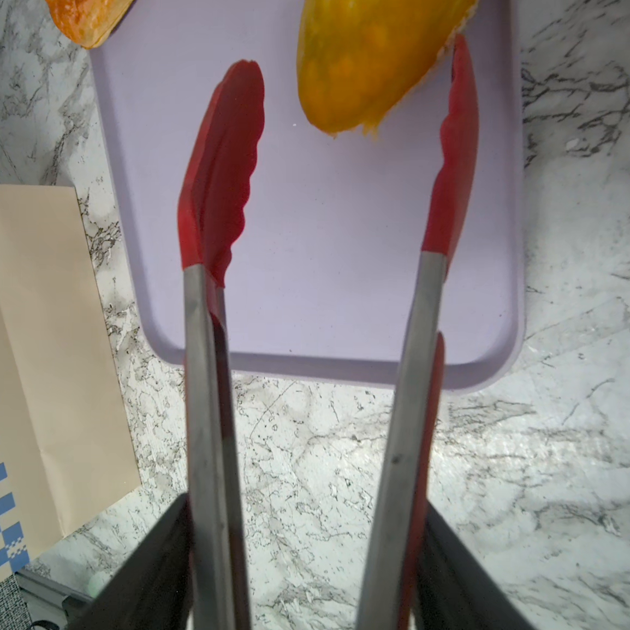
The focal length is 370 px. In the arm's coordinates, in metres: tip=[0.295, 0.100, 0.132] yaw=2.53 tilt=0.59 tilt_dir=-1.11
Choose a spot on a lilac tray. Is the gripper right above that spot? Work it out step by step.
Lilac tray: at (327, 248)
Where the gripper would land: (307, 518)
Offset right in the image ≈ -0.056 m, ignoring height (the point only appears right of the landing spot because of the viewpoint)
Offset up in the image ≈ 0.060 m
Image right, in the arm's axes = (cos(yaw), sin(yaw)) = (cos(2.53), sin(2.53)) = (-0.819, 0.574)
Image up, in the arm's axes = (-sin(yaw), cos(yaw)) = (-0.574, -0.819)
Move = offset right × image right + offset up × image up = -0.056 × (-0.819, 0.574) + 0.060 × (-0.574, -0.819) = (0.011, -0.081) m
Target = tip + move = (0.295, 0.100) + (0.011, -0.081) = (0.306, 0.019) m
Length of the move = √(0.011² + (-0.081)²) = 0.082 m
Lined up (within 0.02 m)? 0.082 ≥ 0.02, so no
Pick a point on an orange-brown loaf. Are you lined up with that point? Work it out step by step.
Orange-brown loaf: at (79, 14)
Where the gripper would land: (307, 518)
Offset right in the image ≈ -0.215 m
Offset up in the image ≈ 0.195 m
Image right, in the arm's axes = (cos(yaw), sin(yaw)) = (cos(2.53), sin(2.53)) = (-0.819, 0.574)
Image up, in the arm's axes = (-sin(yaw), cos(yaw)) = (-0.574, -0.819)
Move = offset right × image right + offset up × image up = -0.215 × (-0.819, 0.574) + 0.195 × (-0.574, -0.819) = (0.064, -0.283) m
Target = tip + move = (0.295, 0.100) + (0.064, -0.283) = (0.359, -0.183) m
Length of the move = √(0.064² + (-0.283)²) = 0.290 m
Lined up (within 0.02 m)? 0.290 ≥ 0.02, so no
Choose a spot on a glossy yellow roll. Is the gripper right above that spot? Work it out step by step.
Glossy yellow roll: at (374, 37)
Where the gripper would land: (307, 518)
Offset right in the image ≈ -0.009 m, ignoring height (the point only appears right of the landing spot because of the viewpoint)
Offset up in the image ≈ 0.130 m
Image right, in the arm's axes = (cos(yaw), sin(yaw)) = (cos(2.53), sin(2.53)) = (-0.819, 0.574)
Image up, in the arm's axes = (-sin(yaw), cos(yaw)) = (-0.574, -0.819)
Move = offset right × image right + offset up × image up = -0.009 × (-0.819, 0.574) + 0.130 × (-0.574, -0.819) = (-0.067, -0.112) m
Target = tip + move = (0.295, 0.100) + (-0.067, -0.112) = (0.228, -0.012) m
Length of the move = √((-0.067)² + (-0.112)²) = 0.131 m
Lined up (within 0.02 m)? 0.131 ≥ 0.02, so no
